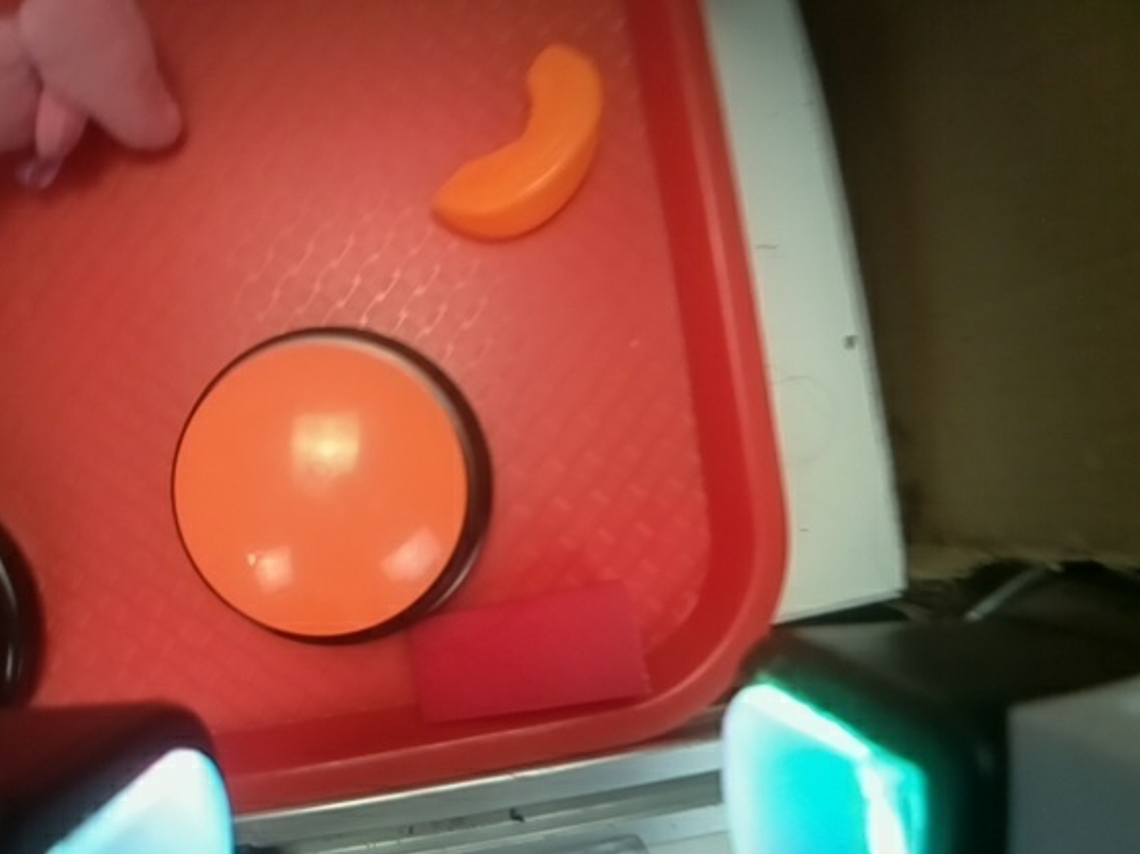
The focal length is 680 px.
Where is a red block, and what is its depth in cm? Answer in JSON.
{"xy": [530, 654], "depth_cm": 18.9}
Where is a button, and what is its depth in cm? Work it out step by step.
Location: (327, 487)
Edge pixels: (330, 329), (330, 642)
Apparent size = 642 - 329 = 313 px
True size ≈ 7.8 cm
Depth = focal length × true size / apparent size = 680 × 7.8 / 313 = 16.9 cm
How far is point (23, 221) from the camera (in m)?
0.191
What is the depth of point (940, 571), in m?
0.212
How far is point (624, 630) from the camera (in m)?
0.184
